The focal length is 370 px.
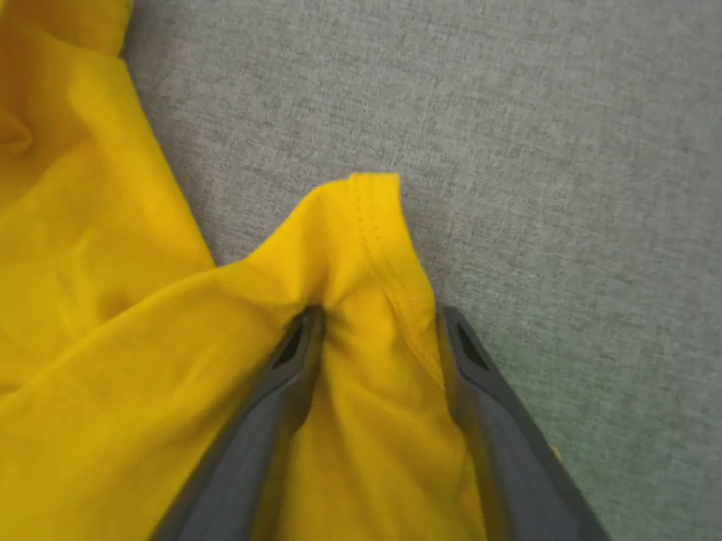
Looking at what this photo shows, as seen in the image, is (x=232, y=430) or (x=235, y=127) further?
(x=235, y=127)

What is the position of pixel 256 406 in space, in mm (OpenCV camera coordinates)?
(-21, 27, 75)

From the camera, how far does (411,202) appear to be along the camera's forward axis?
105mm

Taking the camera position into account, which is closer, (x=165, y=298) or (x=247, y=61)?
(x=165, y=298)

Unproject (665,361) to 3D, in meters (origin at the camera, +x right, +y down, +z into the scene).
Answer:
(0.082, 0.024, 0.094)

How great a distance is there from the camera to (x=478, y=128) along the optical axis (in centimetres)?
10.8

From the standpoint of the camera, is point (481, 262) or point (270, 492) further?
point (481, 262)

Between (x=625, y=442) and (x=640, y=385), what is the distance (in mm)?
16

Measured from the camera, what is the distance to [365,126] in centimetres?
11.0

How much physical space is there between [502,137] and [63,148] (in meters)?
0.124

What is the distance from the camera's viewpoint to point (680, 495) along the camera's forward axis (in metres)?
0.090

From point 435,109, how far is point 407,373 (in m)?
0.077

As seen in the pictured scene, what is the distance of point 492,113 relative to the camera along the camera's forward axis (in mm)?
108

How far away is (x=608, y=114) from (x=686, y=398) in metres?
0.084

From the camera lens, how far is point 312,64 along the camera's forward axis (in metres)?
0.115

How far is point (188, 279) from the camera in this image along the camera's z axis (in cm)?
8.9

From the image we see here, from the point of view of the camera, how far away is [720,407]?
92 millimetres

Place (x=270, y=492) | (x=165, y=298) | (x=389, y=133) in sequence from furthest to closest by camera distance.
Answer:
1. (x=389, y=133)
2. (x=165, y=298)
3. (x=270, y=492)

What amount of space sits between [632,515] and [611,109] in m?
0.114

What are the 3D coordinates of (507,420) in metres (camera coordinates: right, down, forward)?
(0.028, 0.029, 0.070)

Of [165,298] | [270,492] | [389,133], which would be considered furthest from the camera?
[389,133]

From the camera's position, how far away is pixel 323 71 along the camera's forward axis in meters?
0.114

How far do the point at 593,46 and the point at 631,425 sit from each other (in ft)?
0.373
